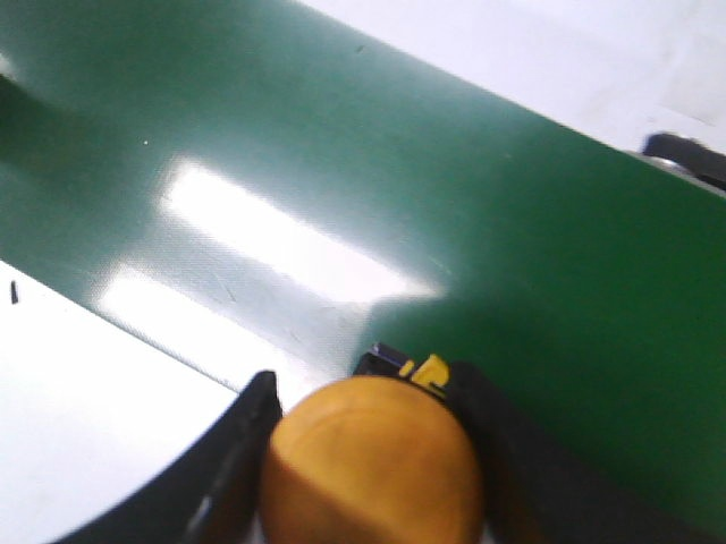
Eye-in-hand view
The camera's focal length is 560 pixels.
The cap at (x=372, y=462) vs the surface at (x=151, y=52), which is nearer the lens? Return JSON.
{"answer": "cap at (x=372, y=462)"}
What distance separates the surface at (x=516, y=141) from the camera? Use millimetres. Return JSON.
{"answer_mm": 211}
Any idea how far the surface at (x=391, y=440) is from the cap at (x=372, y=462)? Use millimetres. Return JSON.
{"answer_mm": 5}
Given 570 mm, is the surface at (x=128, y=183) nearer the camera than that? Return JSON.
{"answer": true}
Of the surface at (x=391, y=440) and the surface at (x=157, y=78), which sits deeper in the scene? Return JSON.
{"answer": "surface at (x=157, y=78)"}
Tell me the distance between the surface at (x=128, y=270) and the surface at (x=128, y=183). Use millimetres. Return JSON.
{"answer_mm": 36}
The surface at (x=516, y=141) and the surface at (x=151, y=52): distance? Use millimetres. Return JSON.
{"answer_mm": 152}
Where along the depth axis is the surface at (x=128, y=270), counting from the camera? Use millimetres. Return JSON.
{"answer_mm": 224}
